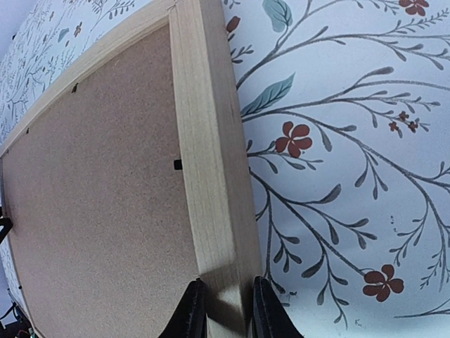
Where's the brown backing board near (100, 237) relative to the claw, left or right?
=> left
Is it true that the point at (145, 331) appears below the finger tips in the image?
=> yes
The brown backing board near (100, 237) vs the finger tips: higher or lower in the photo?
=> higher
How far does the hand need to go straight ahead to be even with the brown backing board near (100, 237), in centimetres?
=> 5.0 cm
